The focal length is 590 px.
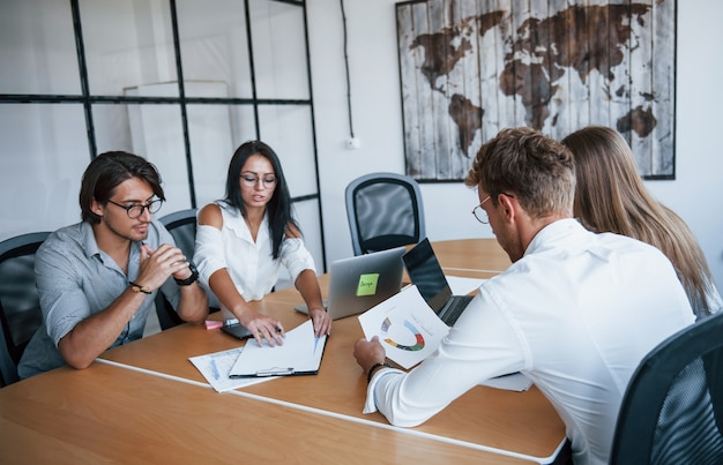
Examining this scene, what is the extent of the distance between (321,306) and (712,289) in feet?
3.87

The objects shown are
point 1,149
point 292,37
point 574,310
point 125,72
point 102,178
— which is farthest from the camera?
point 292,37

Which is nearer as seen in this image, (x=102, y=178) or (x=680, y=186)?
(x=102, y=178)

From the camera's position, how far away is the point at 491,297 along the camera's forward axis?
1.05 m

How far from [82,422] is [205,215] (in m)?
1.08

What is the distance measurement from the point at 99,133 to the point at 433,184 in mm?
2295

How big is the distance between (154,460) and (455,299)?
112 cm

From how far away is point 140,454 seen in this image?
46.6 inches

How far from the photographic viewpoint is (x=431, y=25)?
13.8 feet

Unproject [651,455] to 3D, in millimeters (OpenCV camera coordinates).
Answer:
(414, 317, 839)

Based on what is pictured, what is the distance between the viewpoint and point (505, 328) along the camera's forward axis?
3.42 feet

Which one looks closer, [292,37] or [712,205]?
[712,205]

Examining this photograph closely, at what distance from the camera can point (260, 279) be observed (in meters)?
2.41

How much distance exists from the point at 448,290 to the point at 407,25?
286cm

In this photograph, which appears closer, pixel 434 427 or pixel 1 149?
pixel 434 427

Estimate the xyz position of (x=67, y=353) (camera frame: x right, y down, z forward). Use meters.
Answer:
(-0.82, 0.34, 1.64)

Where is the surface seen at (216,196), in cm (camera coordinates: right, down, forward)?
(-98, -24, 399)

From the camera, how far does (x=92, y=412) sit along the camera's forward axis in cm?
139

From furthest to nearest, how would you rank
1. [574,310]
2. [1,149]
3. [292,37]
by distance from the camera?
[292,37] → [1,149] → [574,310]

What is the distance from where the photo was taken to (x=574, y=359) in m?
1.05

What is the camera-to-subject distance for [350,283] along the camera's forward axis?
6.36 ft

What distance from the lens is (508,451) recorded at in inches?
43.6

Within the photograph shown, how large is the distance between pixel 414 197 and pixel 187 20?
6.10 ft
